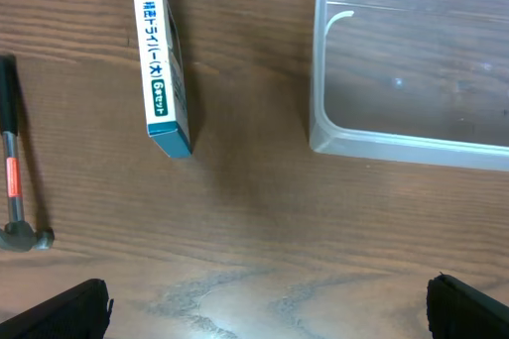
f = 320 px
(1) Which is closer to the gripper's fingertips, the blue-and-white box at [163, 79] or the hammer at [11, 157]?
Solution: the blue-and-white box
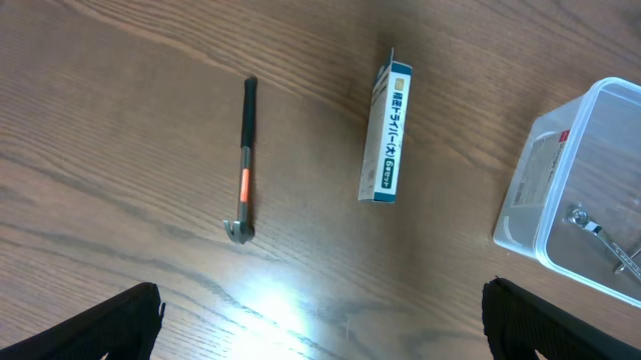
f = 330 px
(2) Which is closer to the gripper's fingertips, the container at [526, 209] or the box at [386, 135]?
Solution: the box
